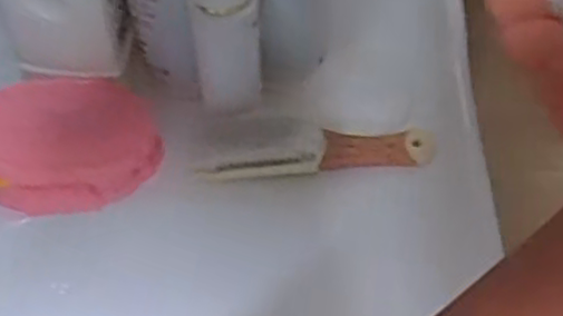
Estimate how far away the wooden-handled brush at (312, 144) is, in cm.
53.6
